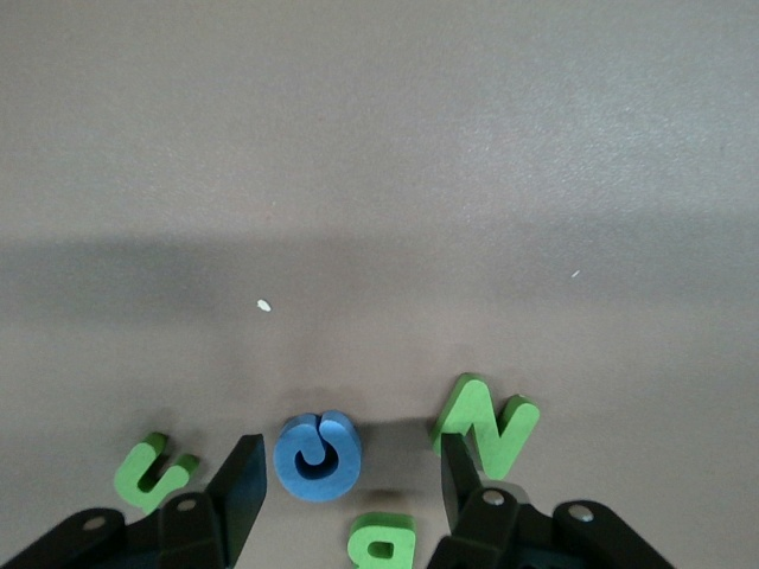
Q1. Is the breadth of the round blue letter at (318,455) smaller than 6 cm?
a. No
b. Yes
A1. b. Yes

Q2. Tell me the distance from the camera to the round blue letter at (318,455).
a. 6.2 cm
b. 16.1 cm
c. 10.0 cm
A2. b. 16.1 cm

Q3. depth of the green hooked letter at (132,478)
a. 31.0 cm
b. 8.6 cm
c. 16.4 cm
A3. c. 16.4 cm

